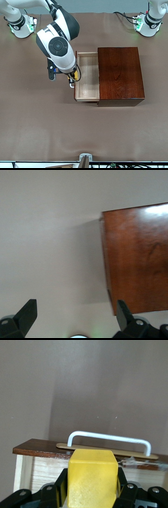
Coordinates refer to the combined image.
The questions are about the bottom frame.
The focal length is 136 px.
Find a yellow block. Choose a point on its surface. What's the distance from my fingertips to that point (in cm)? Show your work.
Where the fingertips would meet: pixel (92, 473), depth ≈ 16.4 cm
Yellow block: pixel (92, 473), depth ≈ 13.3 cm
Ahead = object depth - fingertip depth = 13.3 - 16.4 = -3.1 cm
Right of the fingertips ≈ 0.1 cm
Down from the fingertips ≈ -1.2 cm
Distance = sqrt(ahead^2 + right^2 + down^2) = sqrt((-3.1)^2 + 0.1^2 + (-1.2)^2) = 3.3 cm
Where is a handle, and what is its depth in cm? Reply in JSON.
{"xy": [109, 436], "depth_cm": 25.8}
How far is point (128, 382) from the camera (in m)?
0.388
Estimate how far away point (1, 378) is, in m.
0.344
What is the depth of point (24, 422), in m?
0.369
